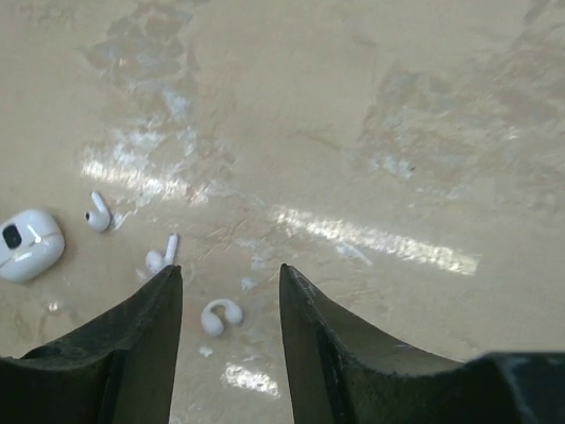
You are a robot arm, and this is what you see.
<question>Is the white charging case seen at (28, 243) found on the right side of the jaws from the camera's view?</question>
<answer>No</answer>
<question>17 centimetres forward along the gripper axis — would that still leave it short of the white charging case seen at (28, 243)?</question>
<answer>No</answer>
